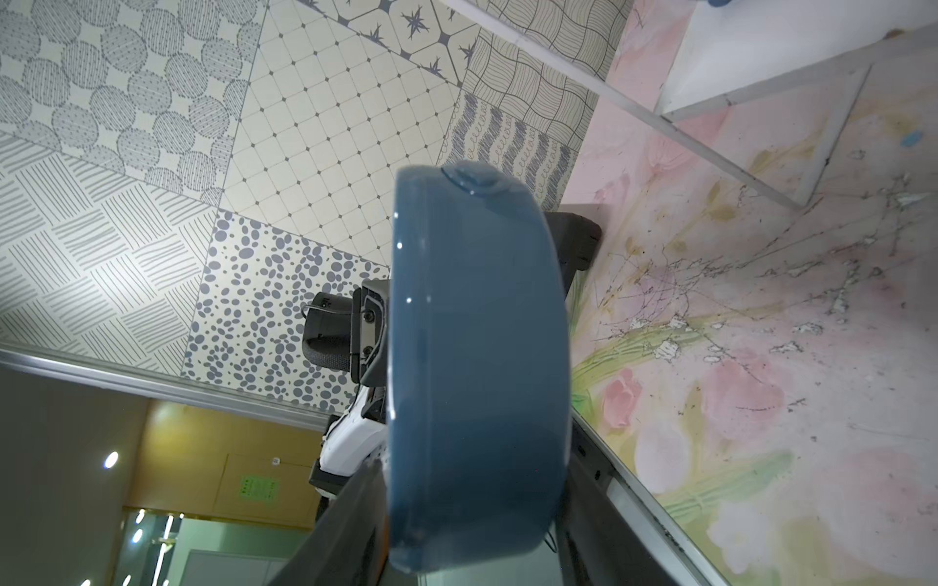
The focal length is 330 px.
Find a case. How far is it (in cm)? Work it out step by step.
Location: (476, 354)
Opposite edges: (388, 366), (569, 366)
Apparent size = 569 − 388 = 181 px
Actual size ≈ 4.2 cm
Distance from the camera = focal length × actual size / apparent size = 330 × 4.2 / 181 = 7.7 cm
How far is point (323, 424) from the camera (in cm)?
70.3
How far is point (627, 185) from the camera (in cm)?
48.4
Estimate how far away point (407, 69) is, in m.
0.60
